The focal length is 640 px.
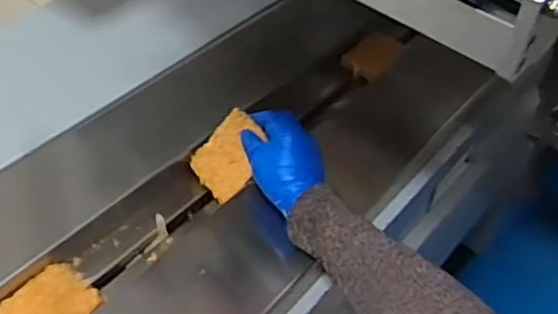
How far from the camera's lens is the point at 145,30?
3.259 feet

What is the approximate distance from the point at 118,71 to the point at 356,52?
0.377 metres

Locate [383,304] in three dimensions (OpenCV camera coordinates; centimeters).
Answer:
(8.4, 11.8, 52.4)

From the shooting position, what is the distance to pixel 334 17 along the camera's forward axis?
0.948 metres

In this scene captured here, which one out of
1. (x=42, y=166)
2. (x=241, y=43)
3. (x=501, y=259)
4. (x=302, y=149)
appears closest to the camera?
(x=302, y=149)

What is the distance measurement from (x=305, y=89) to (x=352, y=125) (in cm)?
9.4

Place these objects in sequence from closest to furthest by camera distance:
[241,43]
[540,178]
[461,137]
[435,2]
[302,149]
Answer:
[435,2], [302,149], [461,137], [241,43], [540,178]

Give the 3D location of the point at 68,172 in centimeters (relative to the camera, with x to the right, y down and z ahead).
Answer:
(-31.1, 2.3, 96.3)

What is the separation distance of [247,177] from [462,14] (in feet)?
1.063

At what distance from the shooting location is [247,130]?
72.2 cm

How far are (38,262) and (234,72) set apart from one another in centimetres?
52.9

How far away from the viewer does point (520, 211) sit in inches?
66.81

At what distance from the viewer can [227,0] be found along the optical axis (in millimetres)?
957

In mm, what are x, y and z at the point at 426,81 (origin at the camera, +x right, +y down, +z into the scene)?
(207, -105, 893)

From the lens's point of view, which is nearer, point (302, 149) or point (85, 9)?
point (302, 149)

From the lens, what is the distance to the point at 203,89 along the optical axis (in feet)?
3.489

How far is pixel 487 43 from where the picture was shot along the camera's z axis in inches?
18.30

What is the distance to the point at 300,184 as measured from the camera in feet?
2.126

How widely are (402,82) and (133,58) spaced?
16.59 inches

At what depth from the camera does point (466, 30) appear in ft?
1.551

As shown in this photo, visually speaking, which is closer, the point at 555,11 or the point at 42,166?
the point at 555,11

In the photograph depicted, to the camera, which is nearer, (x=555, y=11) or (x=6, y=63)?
(x=555, y=11)

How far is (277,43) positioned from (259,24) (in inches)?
1.70
